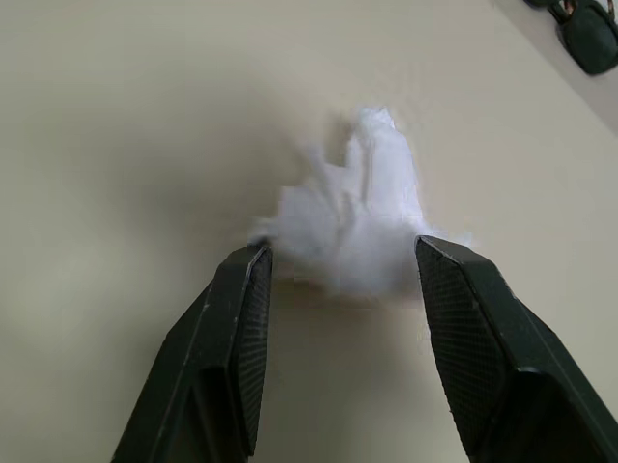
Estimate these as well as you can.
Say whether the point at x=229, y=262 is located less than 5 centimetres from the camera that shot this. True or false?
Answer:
false
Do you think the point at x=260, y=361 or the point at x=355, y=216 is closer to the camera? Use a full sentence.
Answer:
Looking at the point at x=260, y=361 and the point at x=355, y=216, the camera sits closer to the point at x=260, y=361.
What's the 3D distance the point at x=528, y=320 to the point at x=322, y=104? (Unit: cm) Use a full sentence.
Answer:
The real-world distance between the point at x=528, y=320 and the point at x=322, y=104 is approximately 11.1 centimetres.
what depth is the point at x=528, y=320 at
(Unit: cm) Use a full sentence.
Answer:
The camera sees the point at x=528, y=320 at a depth of 6.3 centimetres.
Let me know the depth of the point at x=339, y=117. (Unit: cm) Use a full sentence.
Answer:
The distance between the camera and the point at x=339, y=117 comes out to 14.8 centimetres.
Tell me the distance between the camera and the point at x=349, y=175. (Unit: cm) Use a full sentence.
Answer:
In camera coordinates, the point at x=349, y=175 has a depth of 11.2 centimetres.
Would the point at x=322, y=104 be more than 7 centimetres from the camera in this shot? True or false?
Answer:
true
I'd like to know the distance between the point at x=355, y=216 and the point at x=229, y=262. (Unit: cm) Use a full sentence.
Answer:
A string stretched from the point at x=355, y=216 to the point at x=229, y=262 would measure 3.8 centimetres.
